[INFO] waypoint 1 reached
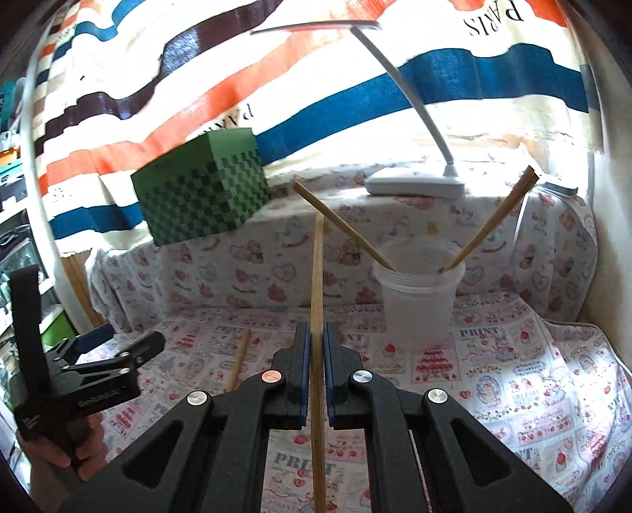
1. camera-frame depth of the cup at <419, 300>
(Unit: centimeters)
Approximately 20.7 cm.
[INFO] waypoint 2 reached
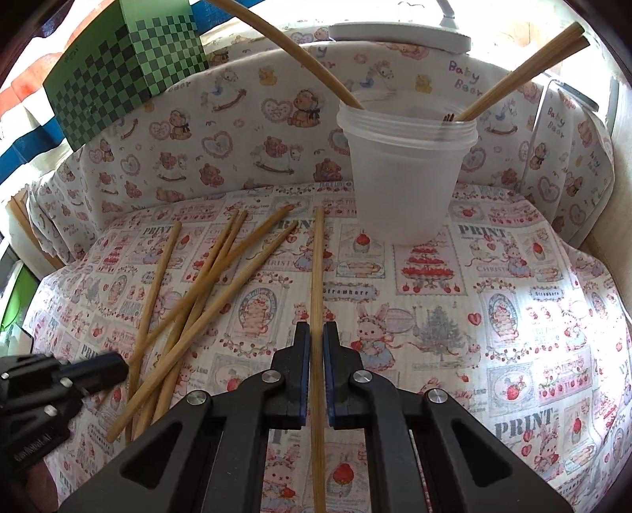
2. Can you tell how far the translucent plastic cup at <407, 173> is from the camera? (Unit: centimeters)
Approximately 13.0 cm.
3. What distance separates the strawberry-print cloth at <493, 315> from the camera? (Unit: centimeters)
Approximately 13.3 cm.
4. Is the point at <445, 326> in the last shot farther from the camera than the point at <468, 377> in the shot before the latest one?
No.
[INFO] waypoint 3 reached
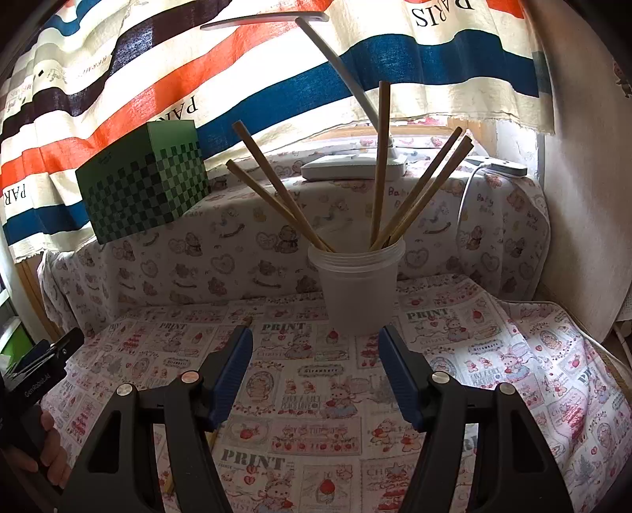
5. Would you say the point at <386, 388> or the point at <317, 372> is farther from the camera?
The point at <317, 372>.
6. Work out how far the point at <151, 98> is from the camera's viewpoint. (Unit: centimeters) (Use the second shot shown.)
Approximately 14.6 cm.
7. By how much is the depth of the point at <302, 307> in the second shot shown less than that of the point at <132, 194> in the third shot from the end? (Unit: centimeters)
19.2 cm.
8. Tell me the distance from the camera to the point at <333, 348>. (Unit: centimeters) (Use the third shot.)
Approximately 24.5 cm.
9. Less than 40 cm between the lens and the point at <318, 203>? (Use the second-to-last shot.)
Yes.
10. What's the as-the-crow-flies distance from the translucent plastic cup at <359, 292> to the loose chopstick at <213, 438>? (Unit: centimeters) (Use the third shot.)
Approximately 19.2 cm.
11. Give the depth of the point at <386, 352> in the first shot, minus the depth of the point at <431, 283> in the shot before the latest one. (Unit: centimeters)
9.7 cm.
